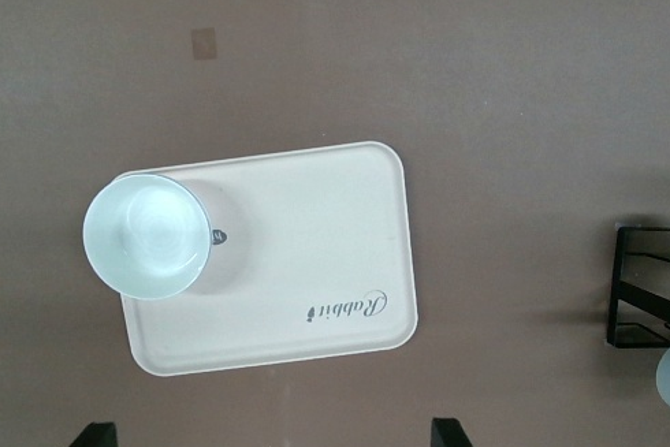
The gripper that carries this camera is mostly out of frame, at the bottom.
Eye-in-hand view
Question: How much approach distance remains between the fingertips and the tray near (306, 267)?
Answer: Around 39.6 centimeters

